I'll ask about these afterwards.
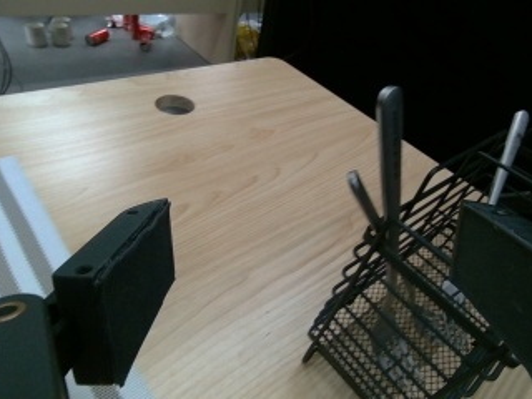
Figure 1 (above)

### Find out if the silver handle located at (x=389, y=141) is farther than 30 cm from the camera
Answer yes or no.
No.

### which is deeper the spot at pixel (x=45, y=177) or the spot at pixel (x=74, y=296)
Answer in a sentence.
Seen from the camera, of the spot at pixel (x=45, y=177) and the spot at pixel (x=74, y=296) the further one is the spot at pixel (x=45, y=177).

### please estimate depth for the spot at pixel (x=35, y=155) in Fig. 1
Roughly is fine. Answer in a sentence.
The z-distance from the camera to the spot at pixel (x=35, y=155) in Fig. 1 is 35 cm.

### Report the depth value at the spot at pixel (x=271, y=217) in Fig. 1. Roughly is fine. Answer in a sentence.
Measured from the camera, the spot at pixel (x=271, y=217) in Fig. 1 is 35 cm away.

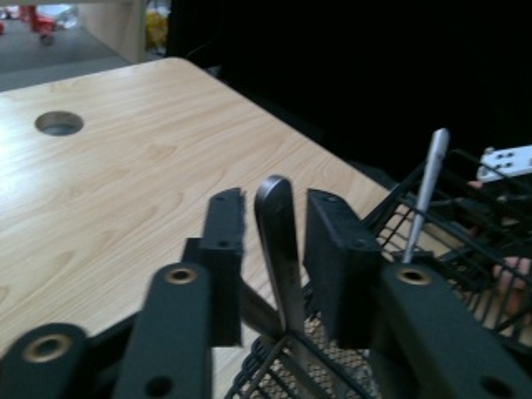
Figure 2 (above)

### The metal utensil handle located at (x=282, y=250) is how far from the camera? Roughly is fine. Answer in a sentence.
The picture puts the metal utensil handle located at (x=282, y=250) at a depth of 8 cm.

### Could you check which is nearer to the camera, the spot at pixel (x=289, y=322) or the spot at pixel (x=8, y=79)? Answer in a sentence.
Of the spot at pixel (x=289, y=322) and the spot at pixel (x=8, y=79), nearest the camera position is the spot at pixel (x=289, y=322).

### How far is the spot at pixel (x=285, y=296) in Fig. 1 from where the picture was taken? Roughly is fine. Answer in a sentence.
The camera depth at the spot at pixel (x=285, y=296) in Fig. 1 is 28 cm.

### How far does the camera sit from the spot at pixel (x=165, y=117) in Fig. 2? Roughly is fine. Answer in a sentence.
The camera sees the spot at pixel (x=165, y=117) in Fig. 2 at a depth of 44 cm.

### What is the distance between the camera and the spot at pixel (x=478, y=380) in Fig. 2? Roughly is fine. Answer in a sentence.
Looking through the camera, the spot at pixel (x=478, y=380) in Fig. 2 is about 5 cm away.

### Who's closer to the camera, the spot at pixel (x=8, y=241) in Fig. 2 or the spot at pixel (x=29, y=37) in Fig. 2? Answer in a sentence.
Of the two, the spot at pixel (x=8, y=241) in Fig. 2 and the spot at pixel (x=29, y=37) in Fig. 2, the one nearest the camera is the spot at pixel (x=8, y=241) in Fig. 2.

